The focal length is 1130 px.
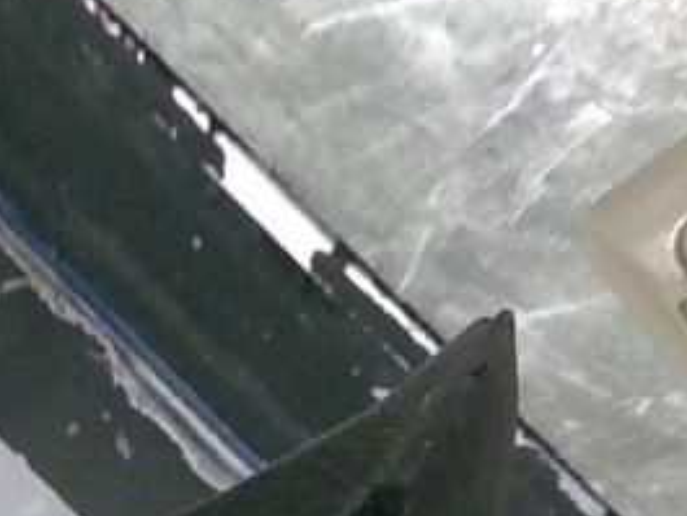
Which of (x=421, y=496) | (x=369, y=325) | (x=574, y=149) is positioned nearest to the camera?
(x=421, y=496)

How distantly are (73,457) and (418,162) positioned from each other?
0.435 feet

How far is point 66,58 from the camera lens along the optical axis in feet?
0.89

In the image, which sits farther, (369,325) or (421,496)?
(369,325)

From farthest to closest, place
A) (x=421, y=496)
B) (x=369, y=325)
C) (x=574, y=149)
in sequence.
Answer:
(x=369, y=325) → (x=574, y=149) → (x=421, y=496)

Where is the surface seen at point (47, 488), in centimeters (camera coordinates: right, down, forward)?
(-7.3, 5.9, 32.2)

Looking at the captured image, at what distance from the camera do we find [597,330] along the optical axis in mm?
224

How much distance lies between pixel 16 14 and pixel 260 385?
0.10 metres

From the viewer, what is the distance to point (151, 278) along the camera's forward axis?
281 mm

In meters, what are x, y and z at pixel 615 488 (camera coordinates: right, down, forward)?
(0.057, 0.049, 0.235)

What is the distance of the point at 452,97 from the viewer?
0.731ft

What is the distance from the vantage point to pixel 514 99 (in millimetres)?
216

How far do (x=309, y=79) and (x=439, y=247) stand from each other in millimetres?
44

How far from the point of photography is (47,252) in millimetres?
294

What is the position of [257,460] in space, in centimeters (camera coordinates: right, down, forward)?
(-1.9, 4.8, 28.3)

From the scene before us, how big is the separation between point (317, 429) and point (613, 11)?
0.405ft

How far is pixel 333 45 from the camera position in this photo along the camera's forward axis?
0.767ft

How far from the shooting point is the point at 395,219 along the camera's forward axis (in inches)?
9.47

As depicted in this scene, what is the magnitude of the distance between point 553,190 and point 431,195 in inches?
1.07

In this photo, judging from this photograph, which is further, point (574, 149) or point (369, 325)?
point (369, 325)

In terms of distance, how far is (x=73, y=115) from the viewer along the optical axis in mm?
276

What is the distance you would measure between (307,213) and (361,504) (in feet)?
0.55
